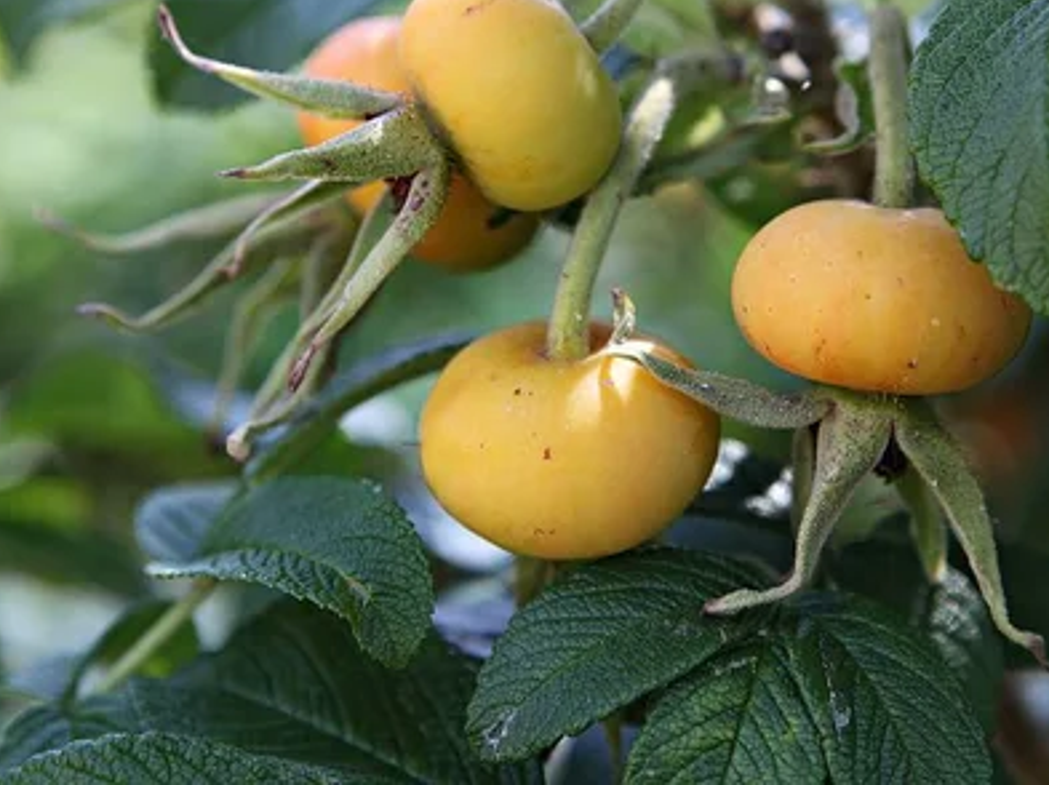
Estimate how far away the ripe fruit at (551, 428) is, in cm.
22.5
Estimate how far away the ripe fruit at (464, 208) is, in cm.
24.8
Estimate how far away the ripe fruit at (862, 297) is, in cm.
22.0
